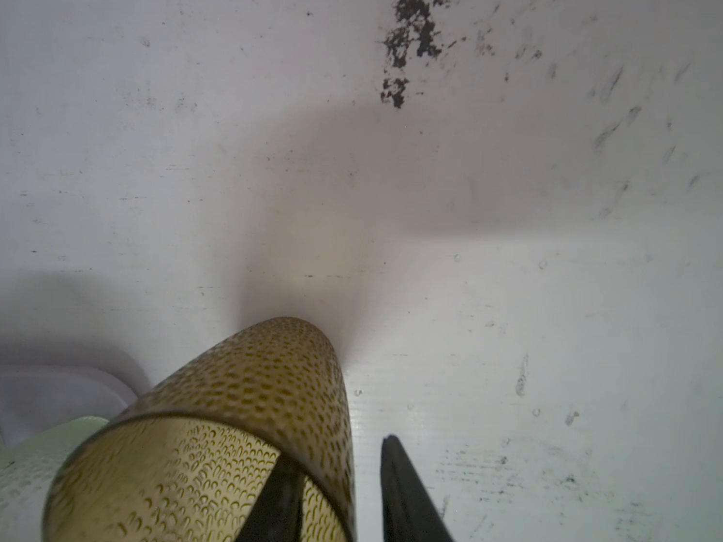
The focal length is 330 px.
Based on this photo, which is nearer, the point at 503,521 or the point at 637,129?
the point at 637,129

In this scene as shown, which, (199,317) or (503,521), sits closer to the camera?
(199,317)

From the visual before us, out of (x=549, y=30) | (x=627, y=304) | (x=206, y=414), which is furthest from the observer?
(x=627, y=304)

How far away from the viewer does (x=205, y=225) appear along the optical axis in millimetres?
156

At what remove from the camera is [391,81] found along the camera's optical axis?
146mm

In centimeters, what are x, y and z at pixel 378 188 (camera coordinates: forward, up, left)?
(15.4, 3.6, -0.7)

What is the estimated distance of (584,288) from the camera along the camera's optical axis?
0.16 metres

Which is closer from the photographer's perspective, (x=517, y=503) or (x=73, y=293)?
(x=73, y=293)

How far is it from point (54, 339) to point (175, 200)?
101 millimetres

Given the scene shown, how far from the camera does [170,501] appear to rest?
0.11 meters

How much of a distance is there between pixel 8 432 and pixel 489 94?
0.999 ft

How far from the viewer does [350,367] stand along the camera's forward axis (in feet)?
0.56

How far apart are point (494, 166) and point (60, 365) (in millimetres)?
242

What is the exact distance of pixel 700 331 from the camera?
16.5cm

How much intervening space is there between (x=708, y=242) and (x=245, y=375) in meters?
0.20

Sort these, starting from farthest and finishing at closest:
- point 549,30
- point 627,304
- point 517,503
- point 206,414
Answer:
point 517,503 → point 627,304 → point 549,30 → point 206,414

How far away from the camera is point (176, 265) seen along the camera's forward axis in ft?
0.52

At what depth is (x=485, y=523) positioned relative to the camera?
0.19m

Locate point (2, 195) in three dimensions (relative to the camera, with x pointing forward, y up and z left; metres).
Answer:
(0.153, 0.036, 0.181)

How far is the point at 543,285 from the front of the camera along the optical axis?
162 millimetres

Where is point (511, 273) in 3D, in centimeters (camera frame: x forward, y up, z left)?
(16.1, -0.1, -7.1)

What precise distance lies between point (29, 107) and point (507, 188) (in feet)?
0.75

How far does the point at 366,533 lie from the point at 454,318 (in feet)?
0.42
